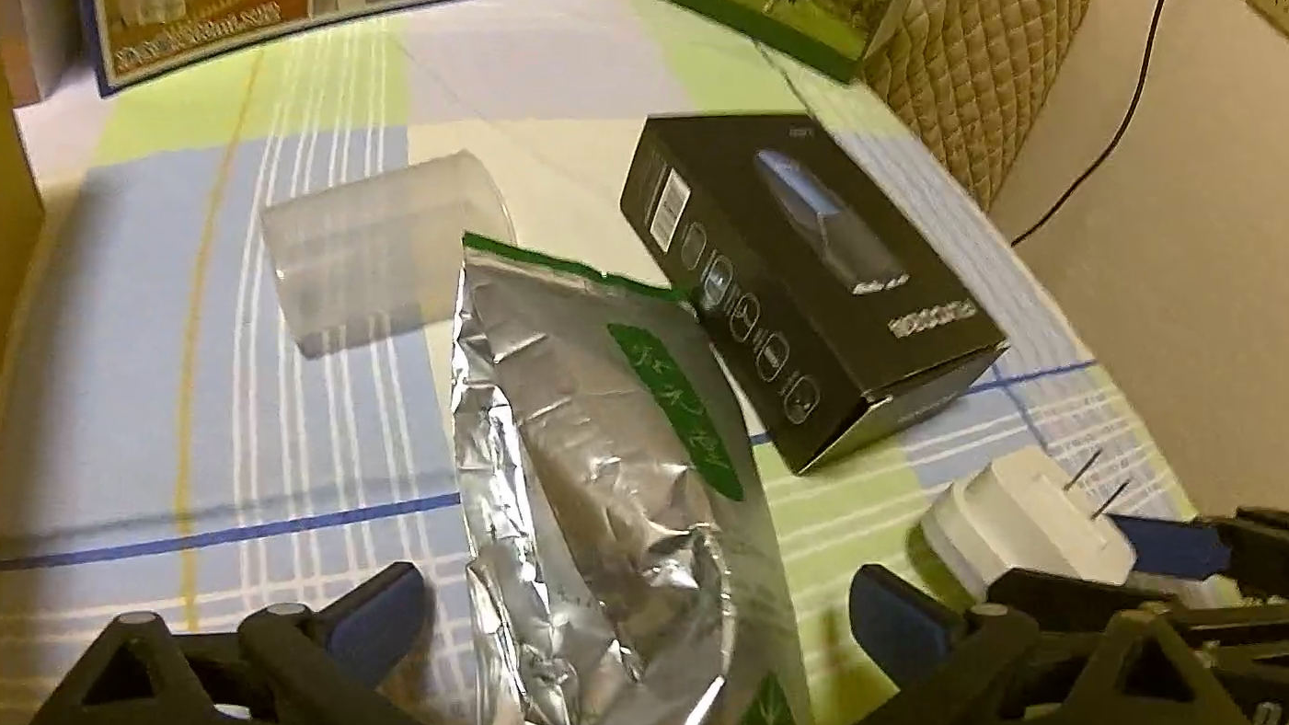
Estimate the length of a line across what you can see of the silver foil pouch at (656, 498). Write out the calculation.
Real size ≈ 6.5 cm
Endpoints: (465, 515), (762, 490)
Size in pixels = √((762 − 465)² + (515 − 490)²) = 298 px
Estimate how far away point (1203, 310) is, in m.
0.58
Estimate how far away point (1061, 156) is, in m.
0.71
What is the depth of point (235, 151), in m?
0.23
